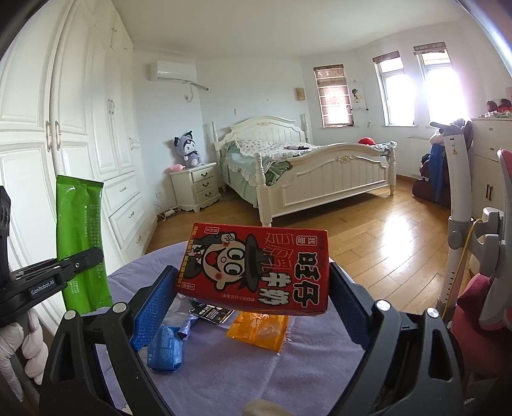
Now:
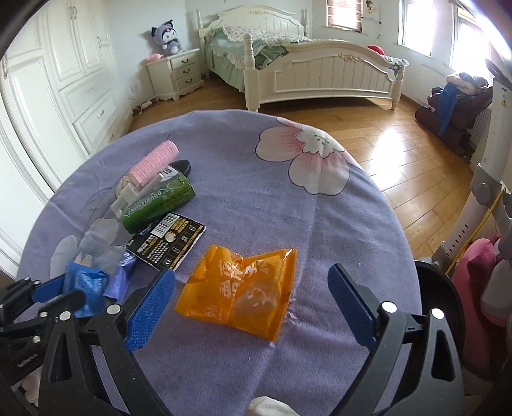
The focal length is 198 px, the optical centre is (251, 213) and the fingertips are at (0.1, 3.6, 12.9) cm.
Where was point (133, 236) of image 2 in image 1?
[194, 307]
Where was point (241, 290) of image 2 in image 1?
[261, 325]
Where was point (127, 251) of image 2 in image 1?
[191, 313]
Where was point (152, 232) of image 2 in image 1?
[207, 305]
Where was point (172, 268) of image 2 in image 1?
[222, 321]
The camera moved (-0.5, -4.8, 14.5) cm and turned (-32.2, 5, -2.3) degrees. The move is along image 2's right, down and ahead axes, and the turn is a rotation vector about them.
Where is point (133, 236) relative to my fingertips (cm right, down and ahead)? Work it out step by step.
Same point in image 1: (194, 307)
Lens distortion: too large to triangulate
Estimated depth ≈ 16.7 cm
Right of the camera ≈ -11.5 cm
Down from the camera ≈ 2.3 cm
From the fingertips = (right, down, depth) - fingertips = (-11.5, 2.3, 16.7) - (0.1, 3.6, 12.9) = (-11.6, -1.3, 3.8) cm
Between the fingers? no
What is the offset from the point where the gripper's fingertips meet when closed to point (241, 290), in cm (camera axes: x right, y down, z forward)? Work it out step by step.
Same point in image 1: (261, 325)
Lens distortion: too large to triangulate
Estimated depth ≈ 12.2 cm
Right of the camera ≈ -0.6 cm
Down from the camera ≈ 5.0 cm
From the fingertips = (right, down, depth) - fingertips = (-0.6, 5.0, 12.2) - (0.1, 3.6, 12.9) = (-0.7, 1.4, -0.7) cm
Between the fingers? maybe
